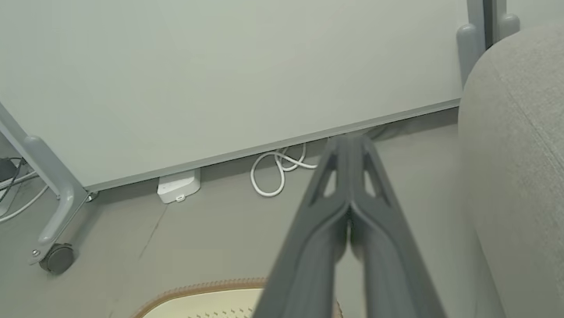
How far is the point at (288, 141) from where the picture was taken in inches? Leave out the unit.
34.6
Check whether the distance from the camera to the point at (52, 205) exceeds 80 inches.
no
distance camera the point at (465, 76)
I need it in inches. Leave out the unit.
28.7
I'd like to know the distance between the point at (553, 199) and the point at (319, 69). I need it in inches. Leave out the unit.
22.4
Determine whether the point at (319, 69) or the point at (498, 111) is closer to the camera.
point at (498, 111)
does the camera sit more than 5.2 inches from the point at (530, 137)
yes
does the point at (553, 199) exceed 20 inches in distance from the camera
no
